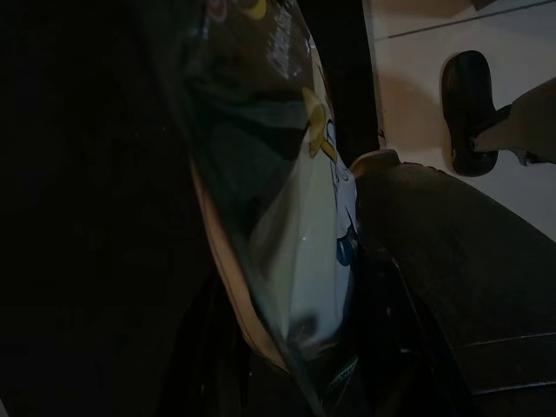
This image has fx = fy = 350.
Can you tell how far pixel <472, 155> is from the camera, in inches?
21.1 inches
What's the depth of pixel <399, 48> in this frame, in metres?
0.506 metres
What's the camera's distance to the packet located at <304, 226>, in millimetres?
70 millimetres
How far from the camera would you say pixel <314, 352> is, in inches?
2.8 inches
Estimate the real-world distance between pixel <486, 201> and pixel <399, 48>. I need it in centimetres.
43.2 centimetres
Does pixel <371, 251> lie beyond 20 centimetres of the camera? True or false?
false
